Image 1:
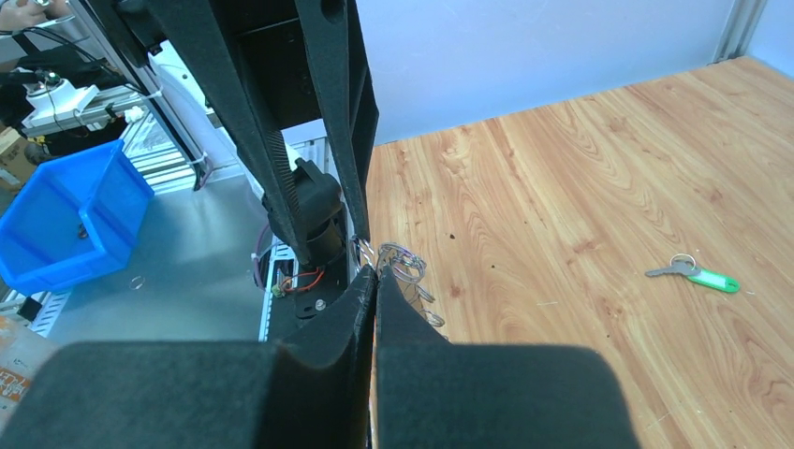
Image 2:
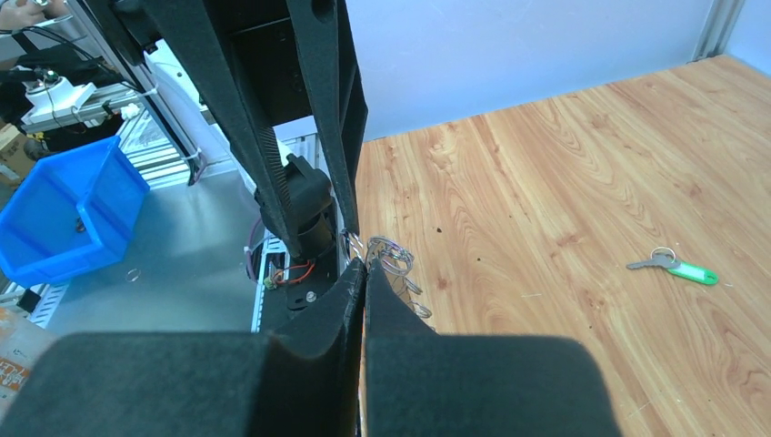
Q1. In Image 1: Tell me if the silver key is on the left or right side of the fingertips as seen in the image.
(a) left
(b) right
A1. b

